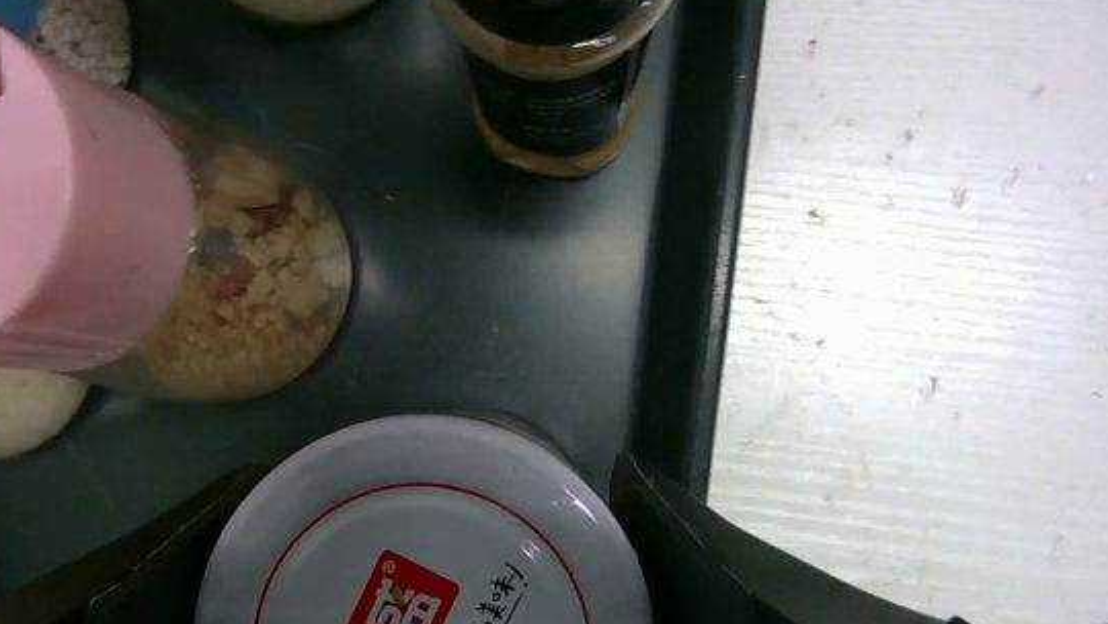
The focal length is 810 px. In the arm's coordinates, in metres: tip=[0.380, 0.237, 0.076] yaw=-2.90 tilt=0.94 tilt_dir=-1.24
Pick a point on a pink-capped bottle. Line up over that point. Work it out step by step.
Pink-capped bottle: at (11, 214)
Spot straight below the gripper: (442, 479)
Offset right in the image: about -0.043 m
Offset up in the image: about 0.037 m
Image right, in the arm's axes = (cos(yaw), sin(yaw)) = (cos(-2.90), sin(-2.90)) = (-0.971, -0.239)
Image up, in the arm's axes = (-sin(yaw), cos(yaw)) = (0.239, -0.971)
Move = offset right * image right + offset up * image up = -0.043 * (-0.971, -0.239) + 0.037 * (0.239, -0.971) = (0.051, -0.026) m
Goal = tip + move = (0.380, 0.237) + (0.051, -0.026) = (0.431, 0.211) m
Length of the move = sqrt(0.051^2 + (-0.026)^2) = 0.057 m
Lined up to begin with (within 0.02 m)? 0.057 >= 0.02, so no
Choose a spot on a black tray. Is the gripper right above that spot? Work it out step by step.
Black tray: at (550, 304)
Spot straight below the gripper: (442, 479)
Offset right in the image: about 0.020 m
Offset up in the image: about 0.039 m
Image right, in the arm's axes = (cos(yaw), sin(yaw)) = (cos(-2.90), sin(-2.90)) = (-0.971, -0.239)
Image up, in the arm's axes = (-sin(yaw), cos(yaw)) = (0.239, -0.971)
Move = offset right * image right + offset up * image up = 0.020 * (-0.971, -0.239) + 0.039 * (0.239, -0.971) = (-0.010, -0.043) m
Goal = tip + move = (0.380, 0.237) + (-0.010, -0.043) = (0.370, 0.194) m
Length of the move = sqrt((-0.010)^2 + (-0.043)^2) = 0.044 m
Lined up (within 0.02 m)? 0.044 >= 0.02, so no
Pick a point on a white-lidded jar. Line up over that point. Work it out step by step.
White-lidded jar: at (427, 622)
Spot straight below the gripper: (442, 479)
Offset right in the image: about 0.007 m
Offset up in the image: about -0.013 m
Image right, in the arm's axes = (cos(yaw), sin(yaw)) = (cos(-2.90), sin(-2.90)) = (-0.971, -0.239)
Image up, in the arm's axes = (-sin(yaw), cos(yaw)) = (0.239, -0.971)
Move = offset right * image right + offset up * image up = 0.007 * (-0.971, -0.239) + (-0.013) * (0.239, -0.971) = (-0.010, 0.011) m
Goal = tip + move = (0.380, 0.237) + (-0.010, 0.011) = (0.370, 0.248) m
Length of the move = sqrt((-0.010)^2 + 0.011^2) = 0.015 m
Lined up to begin with (within 0.02 m)? 0.015 < 0.02, so yes
